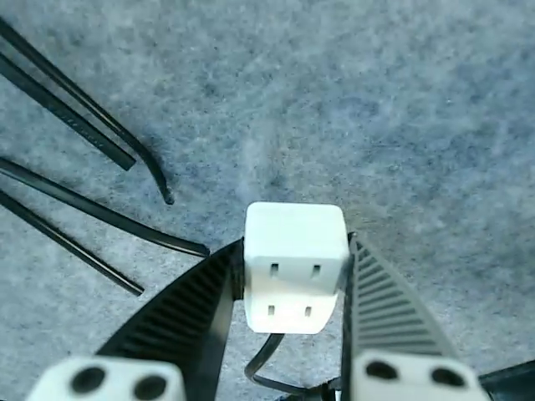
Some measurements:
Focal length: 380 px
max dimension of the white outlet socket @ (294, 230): 50 mm.
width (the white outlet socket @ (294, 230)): 31 mm.
